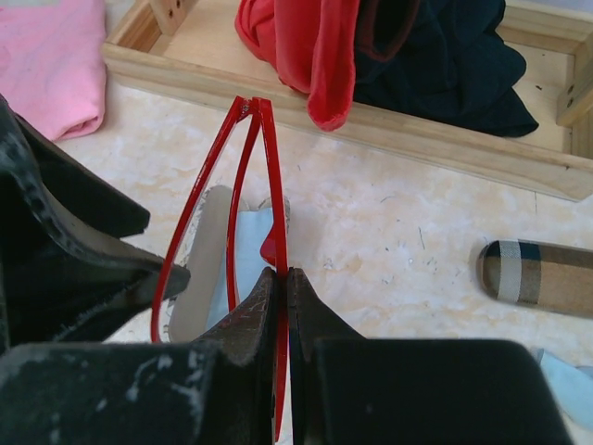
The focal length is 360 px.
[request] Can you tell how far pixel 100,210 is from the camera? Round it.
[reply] 17 centimeters.
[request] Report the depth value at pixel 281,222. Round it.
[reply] 12 centimeters.
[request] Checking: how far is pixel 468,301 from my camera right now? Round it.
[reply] 35 centimeters.
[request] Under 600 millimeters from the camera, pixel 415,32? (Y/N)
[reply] Y.
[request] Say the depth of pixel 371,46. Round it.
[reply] 23 centimeters.
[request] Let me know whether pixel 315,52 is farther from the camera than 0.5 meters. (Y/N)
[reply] N.
